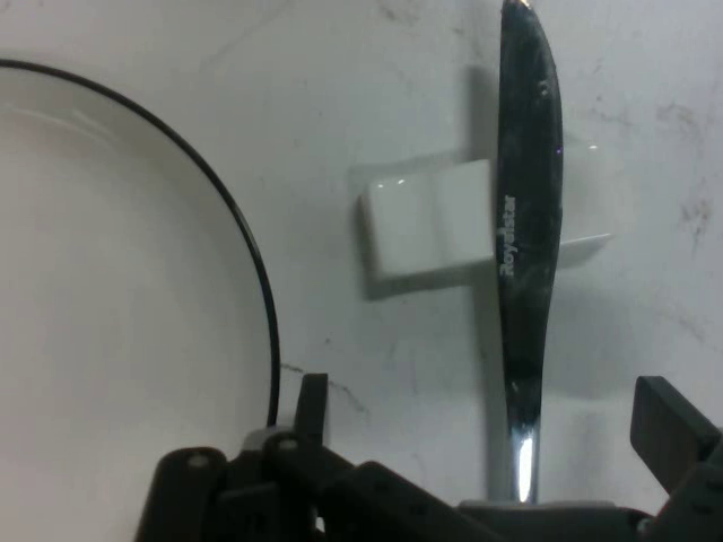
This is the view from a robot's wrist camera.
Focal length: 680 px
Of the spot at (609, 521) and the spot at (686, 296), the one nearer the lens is the spot at (609, 521).
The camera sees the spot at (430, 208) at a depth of 8.0 inches.
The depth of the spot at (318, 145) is 8.7 inches.
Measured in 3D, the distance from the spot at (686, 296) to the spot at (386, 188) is 3.9 inches.
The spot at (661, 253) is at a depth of 8.5 inches.
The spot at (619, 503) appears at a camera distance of 8.3 inches.
